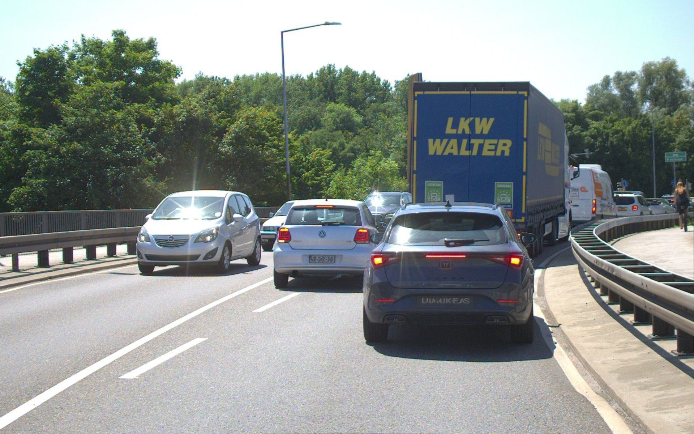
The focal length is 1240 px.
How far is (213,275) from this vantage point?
23222 millimetres

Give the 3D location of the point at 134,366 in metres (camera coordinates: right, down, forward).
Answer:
(-1.90, 1.37, 11.17)

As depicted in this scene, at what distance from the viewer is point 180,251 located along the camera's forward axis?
23.4 meters

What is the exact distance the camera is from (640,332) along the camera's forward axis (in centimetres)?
1292

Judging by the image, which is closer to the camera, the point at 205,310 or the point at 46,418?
the point at 46,418

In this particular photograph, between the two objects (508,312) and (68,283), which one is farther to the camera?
(68,283)

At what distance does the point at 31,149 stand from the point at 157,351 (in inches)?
1656

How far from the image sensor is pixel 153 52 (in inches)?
2141

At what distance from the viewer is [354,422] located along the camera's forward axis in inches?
335

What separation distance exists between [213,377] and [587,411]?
131 inches

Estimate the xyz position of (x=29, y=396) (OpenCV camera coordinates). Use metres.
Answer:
(-2.42, 1.40, 9.53)

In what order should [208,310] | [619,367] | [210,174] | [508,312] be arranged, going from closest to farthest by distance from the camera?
[619,367] < [508,312] < [208,310] < [210,174]

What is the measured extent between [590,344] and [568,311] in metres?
3.63

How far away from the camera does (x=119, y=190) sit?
4895cm

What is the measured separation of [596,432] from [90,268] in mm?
17027

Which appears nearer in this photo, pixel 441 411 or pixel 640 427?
pixel 640 427

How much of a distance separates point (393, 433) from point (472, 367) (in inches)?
129

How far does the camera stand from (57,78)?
52.7 meters

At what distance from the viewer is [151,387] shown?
996cm

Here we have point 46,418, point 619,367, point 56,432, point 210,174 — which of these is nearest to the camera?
point 56,432

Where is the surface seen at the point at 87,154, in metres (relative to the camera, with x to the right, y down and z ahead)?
(-10.34, -2.32, 49.83)

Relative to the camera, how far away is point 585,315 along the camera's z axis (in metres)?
15.2

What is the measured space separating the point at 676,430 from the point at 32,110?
48071mm
